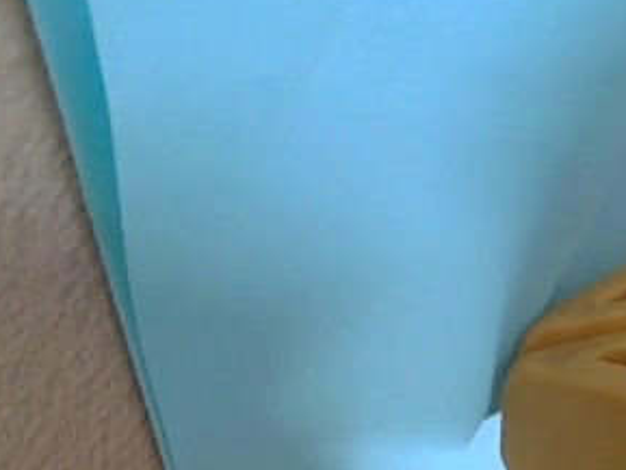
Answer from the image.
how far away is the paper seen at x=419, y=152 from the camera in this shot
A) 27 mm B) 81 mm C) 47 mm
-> B
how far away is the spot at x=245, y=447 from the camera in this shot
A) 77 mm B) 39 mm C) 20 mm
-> A
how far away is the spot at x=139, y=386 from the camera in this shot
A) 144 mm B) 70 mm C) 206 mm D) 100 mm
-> B
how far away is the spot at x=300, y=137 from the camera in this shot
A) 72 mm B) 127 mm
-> A
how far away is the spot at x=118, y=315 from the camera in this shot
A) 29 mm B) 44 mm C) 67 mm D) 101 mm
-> C
